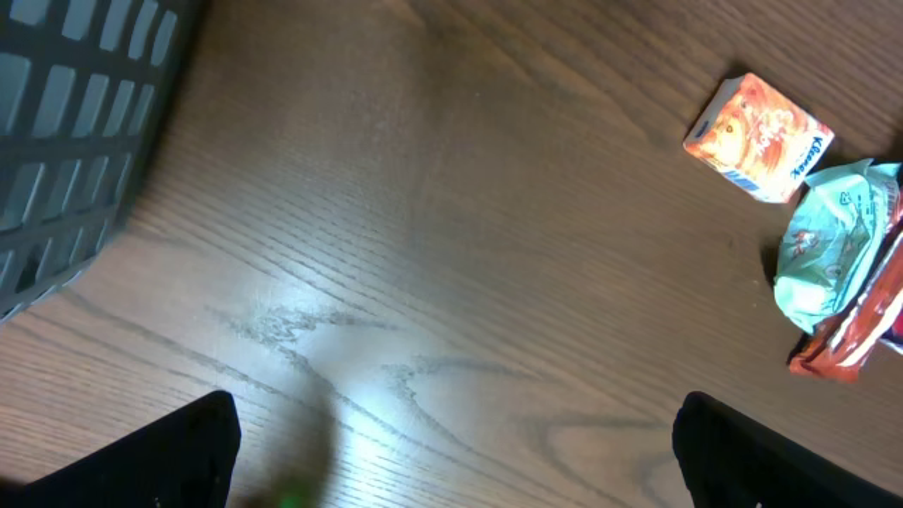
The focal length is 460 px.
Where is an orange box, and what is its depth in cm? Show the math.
Position in the image: (756, 138)
Opposite edges: (708, 104), (807, 172)
Size in the image = √((807 - 708)² + (172 - 104)²) = 120 px
Actual size ≈ 7.5 cm
Depth = focal length × actual size / size in the image = 460 × 7.5 / 120 = 28.8 cm
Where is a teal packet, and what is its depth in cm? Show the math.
Position in the image: (838, 227)
Opposite edges: (799, 326), (866, 160)
Size in the image = √((866 - 799)² + (326 - 160)²) = 179 px
Actual size ≈ 12.1 cm
Depth = focal length × actual size / size in the image = 460 × 12.1 / 179 = 31.1 cm
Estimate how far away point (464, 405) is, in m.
0.34
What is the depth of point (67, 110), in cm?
16.1
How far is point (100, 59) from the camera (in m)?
0.17
